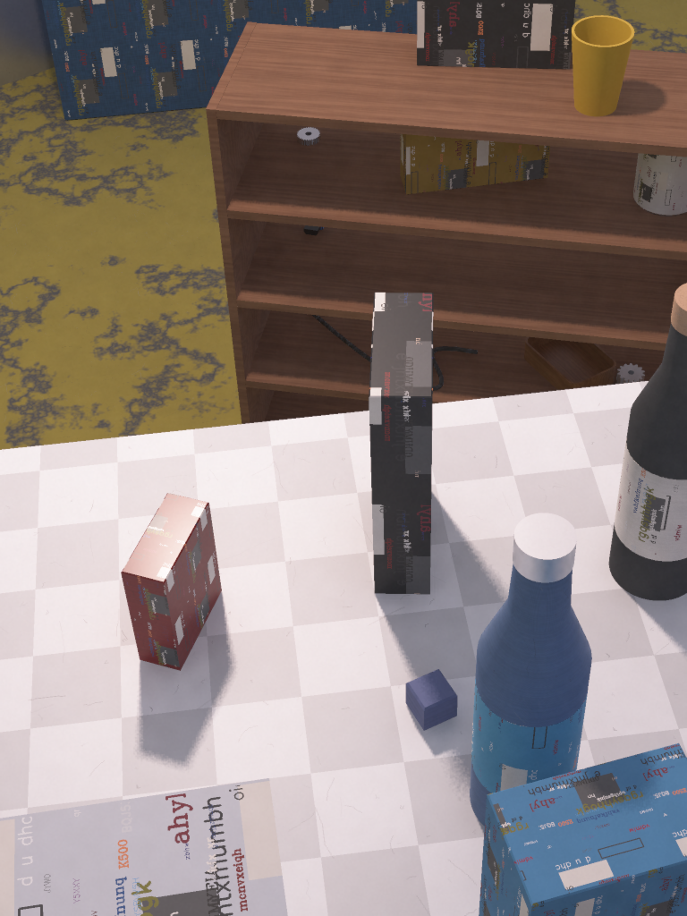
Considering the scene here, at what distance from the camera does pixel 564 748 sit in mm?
792

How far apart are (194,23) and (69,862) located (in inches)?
85.61

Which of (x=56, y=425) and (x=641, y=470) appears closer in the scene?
(x=641, y=470)

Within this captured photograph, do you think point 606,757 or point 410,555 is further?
point 410,555

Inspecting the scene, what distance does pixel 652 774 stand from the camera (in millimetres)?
700

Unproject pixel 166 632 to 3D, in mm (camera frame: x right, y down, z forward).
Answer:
(-110, 109, 919)

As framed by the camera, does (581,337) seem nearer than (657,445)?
No

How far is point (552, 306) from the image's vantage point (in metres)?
1.786

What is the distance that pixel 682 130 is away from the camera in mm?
1566

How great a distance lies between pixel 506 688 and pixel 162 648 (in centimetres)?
26.6

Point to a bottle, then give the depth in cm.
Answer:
(530, 668), 74.5 cm

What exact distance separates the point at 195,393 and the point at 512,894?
1677mm

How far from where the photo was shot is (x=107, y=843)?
2.819 ft

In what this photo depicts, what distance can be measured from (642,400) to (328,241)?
1054mm

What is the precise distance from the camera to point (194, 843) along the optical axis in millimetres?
857

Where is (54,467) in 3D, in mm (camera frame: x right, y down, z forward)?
(-211, 7, 1078)

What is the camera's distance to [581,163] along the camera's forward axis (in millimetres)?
1762

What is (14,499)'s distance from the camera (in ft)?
3.466
